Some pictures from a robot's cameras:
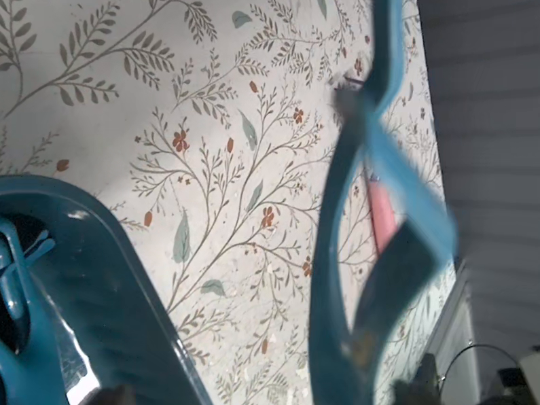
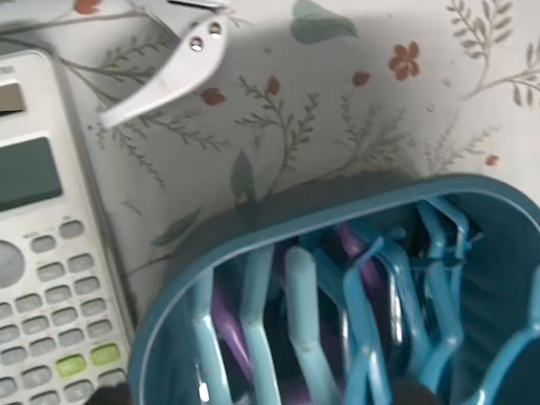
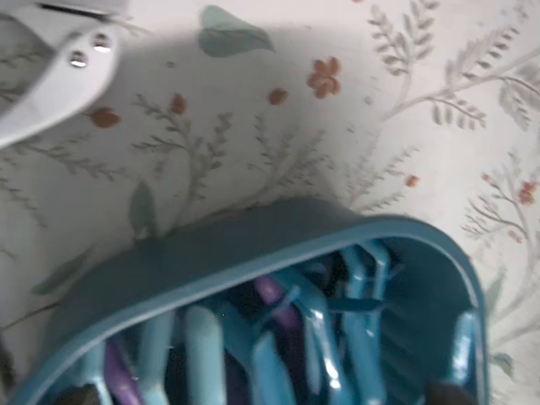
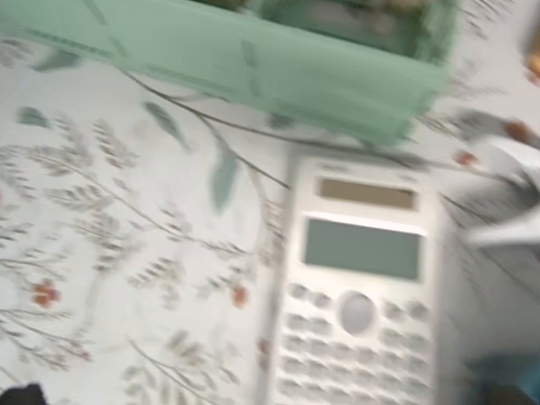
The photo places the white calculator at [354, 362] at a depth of 0.226 m.
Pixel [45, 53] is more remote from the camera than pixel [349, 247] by 0.040 m.
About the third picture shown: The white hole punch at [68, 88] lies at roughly 0.135 m from the camera.
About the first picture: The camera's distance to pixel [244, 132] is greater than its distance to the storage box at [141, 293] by 0.134 m.
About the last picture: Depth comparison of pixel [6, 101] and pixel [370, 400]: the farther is pixel [6, 101].
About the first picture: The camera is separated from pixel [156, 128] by 0.268 m.
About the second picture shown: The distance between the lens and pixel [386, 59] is 0.207 m.
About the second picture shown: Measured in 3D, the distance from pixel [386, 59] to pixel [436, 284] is 0.094 m.
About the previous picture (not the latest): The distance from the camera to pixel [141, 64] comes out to 0.162 m.
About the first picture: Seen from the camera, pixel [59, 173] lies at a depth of 0.222 m.
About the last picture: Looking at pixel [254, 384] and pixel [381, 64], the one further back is pixel [254, 384].
